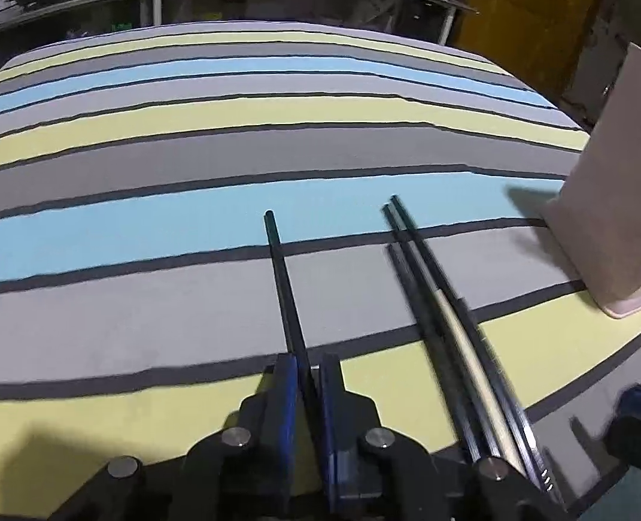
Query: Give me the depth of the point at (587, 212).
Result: From where the picture was taken, the point at (587, 212) is about 18.7 centimeters away.
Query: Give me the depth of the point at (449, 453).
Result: From where the picture was taken, the point at (449, 453) is about 11.6 centimeters away.
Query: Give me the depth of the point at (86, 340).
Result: From where the picture was taken, the point at (86, 340) is about 11.9 centimeters away.
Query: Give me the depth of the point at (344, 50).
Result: From where the picture was taken, the point at (344, 50) is about 37.6 centimeters away.
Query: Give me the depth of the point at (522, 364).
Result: From where the picture was taken, the point at (522, 364) is about 14.4 centimeters away.
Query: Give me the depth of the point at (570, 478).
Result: From where the picture was taken, the point at (570, 478) is about 10.9 centimeters away.
